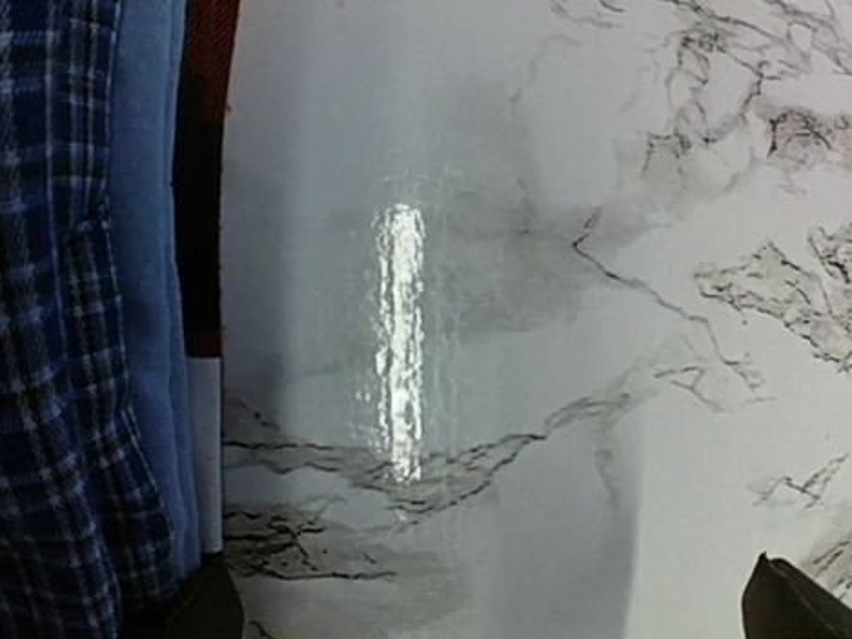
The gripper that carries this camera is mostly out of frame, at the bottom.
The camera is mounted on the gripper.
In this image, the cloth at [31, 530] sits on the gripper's left.
